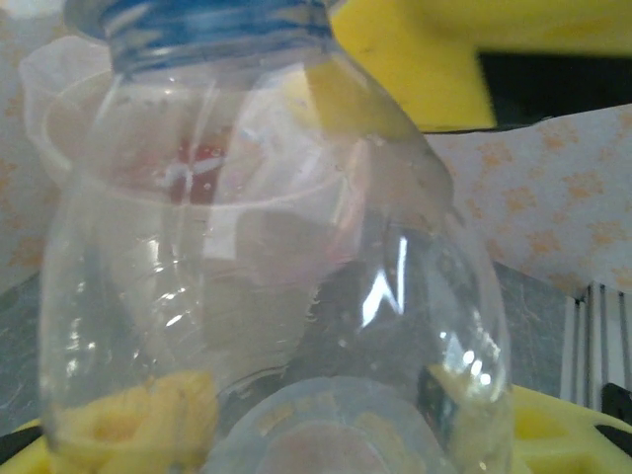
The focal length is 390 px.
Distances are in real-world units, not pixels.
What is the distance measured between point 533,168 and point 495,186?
66 mm

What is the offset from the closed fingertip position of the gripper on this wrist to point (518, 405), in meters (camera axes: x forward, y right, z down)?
(-0.025, 0.036, -0.005)

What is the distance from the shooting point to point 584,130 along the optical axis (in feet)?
1.855

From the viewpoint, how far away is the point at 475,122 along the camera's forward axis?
0.380 feet

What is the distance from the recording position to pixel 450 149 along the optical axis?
0.679 meters

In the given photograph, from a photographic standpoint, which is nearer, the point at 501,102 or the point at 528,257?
the point at 501,102

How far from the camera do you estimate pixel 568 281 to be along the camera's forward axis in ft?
2.316

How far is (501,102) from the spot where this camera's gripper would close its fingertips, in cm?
9.6

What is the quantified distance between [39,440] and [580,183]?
28.63 inches

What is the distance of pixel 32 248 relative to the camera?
53.3cm

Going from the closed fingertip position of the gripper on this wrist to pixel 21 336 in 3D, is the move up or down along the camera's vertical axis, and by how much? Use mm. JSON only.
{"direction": "down", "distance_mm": 88}

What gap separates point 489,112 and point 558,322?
61.7 cm

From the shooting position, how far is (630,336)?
59.6 centimetres

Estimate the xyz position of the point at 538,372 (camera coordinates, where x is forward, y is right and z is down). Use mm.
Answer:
(532, 314, 186)

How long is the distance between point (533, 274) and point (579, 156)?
242 mm

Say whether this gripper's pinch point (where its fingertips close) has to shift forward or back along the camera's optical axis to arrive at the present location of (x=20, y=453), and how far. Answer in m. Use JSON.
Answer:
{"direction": "back", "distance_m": 0.035}

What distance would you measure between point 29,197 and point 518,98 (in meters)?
0.577

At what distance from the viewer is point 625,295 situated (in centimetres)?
66.1

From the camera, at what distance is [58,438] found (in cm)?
6.3

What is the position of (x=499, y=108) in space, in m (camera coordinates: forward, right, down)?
(0.115, 0.056, -0.039)

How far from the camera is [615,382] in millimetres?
534

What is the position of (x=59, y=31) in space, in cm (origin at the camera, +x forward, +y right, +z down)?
(44.9, -29.4, -24.2)

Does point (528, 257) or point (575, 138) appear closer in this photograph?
point (575, 138)

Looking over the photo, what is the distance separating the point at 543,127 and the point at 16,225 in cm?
76.0

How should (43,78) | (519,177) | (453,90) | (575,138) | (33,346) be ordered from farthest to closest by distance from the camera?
(519,177) → (575,138) → (33,346) → (43,78) → (453,90)

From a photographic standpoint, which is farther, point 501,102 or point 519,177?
point 519,177

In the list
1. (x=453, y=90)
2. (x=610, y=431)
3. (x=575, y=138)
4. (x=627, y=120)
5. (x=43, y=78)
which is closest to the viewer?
(x=610, y=431)
